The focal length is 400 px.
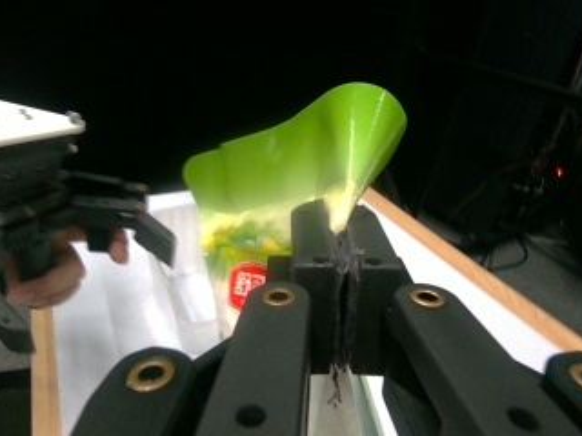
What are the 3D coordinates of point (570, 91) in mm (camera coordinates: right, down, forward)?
(731, -331, 1027)

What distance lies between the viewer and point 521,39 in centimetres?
140.9

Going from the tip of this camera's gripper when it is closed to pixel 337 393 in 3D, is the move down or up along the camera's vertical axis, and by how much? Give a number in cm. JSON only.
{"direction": "down", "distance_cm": 2.7}

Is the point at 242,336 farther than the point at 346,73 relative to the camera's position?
No

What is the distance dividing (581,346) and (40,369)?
59.7 cm

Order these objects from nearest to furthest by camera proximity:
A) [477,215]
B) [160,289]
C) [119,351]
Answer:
[119,351], [160,289], [477,215]

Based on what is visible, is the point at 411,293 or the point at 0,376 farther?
the point at 0,376

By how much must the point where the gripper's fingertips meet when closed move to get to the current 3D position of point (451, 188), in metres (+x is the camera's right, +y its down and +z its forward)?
(0.681, -0.135, 1.579)

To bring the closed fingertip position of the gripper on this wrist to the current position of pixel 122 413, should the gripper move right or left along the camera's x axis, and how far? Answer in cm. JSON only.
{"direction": "left", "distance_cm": 2.9}

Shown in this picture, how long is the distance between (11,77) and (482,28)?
1.356m

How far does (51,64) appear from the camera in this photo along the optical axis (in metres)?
0.994

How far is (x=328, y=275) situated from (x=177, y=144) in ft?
4.130

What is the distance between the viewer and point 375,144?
97mm

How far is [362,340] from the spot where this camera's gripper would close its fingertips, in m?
0.041

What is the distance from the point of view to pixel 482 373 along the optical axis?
0.052m

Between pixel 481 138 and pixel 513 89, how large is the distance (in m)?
0.388

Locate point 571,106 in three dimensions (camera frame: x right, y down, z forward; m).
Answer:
(0.734, -0.293, 1.025)

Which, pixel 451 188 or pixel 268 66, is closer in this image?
pixel 268 66

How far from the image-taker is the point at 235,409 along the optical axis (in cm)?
4.6

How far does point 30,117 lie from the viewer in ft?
0.800

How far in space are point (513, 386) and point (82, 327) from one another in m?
0.436

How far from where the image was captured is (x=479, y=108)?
151.1 cm

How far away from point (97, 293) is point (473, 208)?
1575 mm

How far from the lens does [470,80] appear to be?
1488 mm

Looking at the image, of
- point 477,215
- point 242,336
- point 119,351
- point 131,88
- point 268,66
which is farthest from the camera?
point 477,215

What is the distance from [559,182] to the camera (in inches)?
72.08

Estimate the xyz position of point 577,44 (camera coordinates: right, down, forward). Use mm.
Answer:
(1025, -622, 1403)
